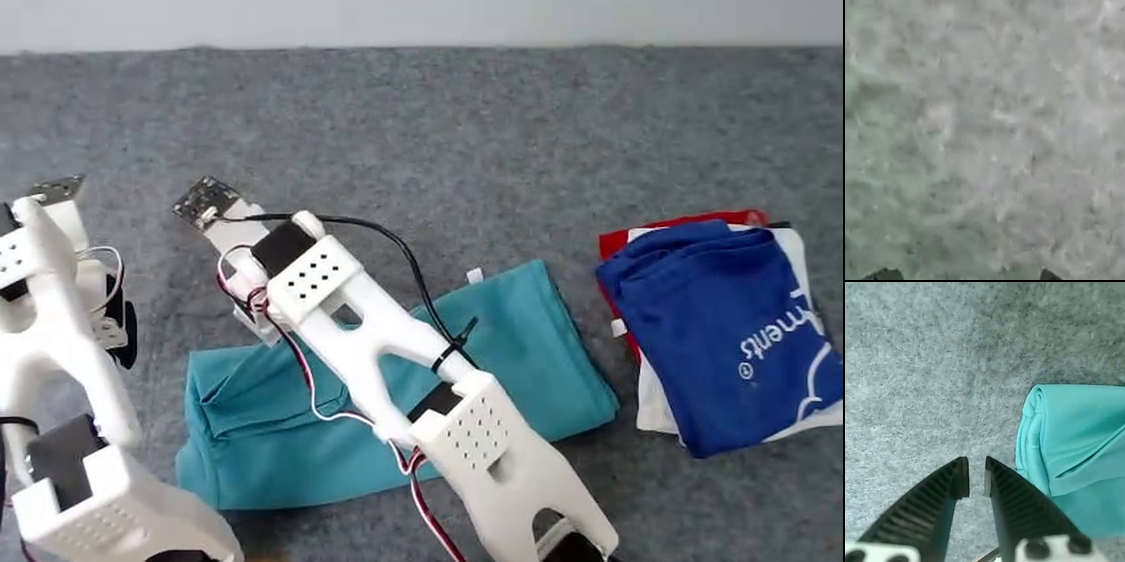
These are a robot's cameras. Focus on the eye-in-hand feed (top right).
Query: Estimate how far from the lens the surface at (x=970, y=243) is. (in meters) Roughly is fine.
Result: Approx. 0.14 m.
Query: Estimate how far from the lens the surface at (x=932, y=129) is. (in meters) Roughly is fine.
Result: Approx. 0.13 m.
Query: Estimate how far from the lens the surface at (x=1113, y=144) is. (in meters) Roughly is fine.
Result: Approx. 0.14 m.
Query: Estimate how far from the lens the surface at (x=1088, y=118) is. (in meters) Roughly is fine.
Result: Approx. 0.14 m.
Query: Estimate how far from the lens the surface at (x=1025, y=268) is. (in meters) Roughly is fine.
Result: Approx. 0.14 m.
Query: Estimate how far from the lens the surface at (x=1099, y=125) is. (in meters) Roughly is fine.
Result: Approx. 0.14 m.
